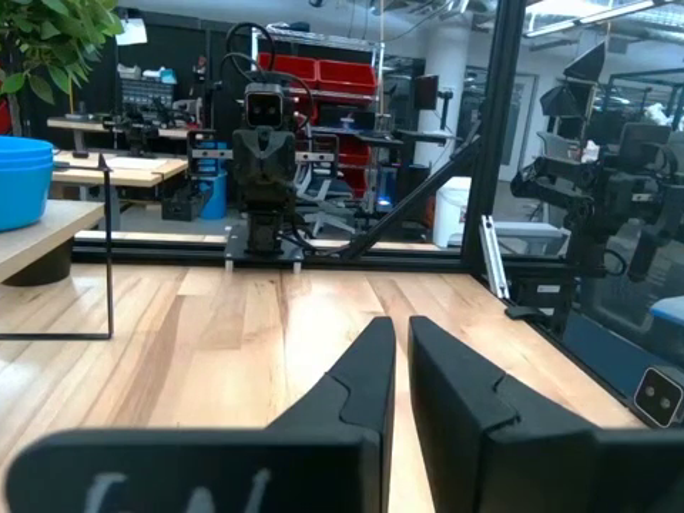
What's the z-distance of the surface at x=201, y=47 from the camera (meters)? 4.64
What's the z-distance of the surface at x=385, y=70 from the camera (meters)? 4.81
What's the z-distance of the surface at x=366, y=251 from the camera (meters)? 0.82
